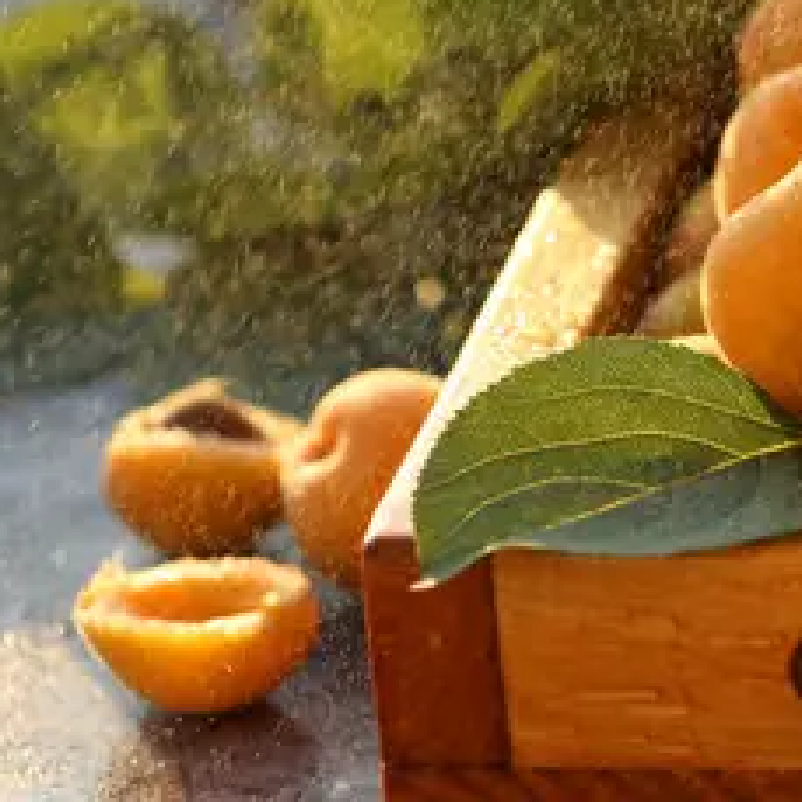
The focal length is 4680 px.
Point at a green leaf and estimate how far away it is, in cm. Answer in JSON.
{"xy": [621, 460], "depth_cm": 77.9}
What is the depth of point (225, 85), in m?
1.143
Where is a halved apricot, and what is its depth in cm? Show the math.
Pixel: (201, 632)
Opposite edges: (75, 628), (316, 632)
Size in pixels = √((316 - 75)² + (632 - 628)²) = 241 px
Real size ≈ 4.6 cm
Depth = focal length · real size / size in pixels = 4680 · 4.6 / 241 = 89.3 cm
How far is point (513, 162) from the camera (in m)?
1.075
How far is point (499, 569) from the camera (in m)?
0.761
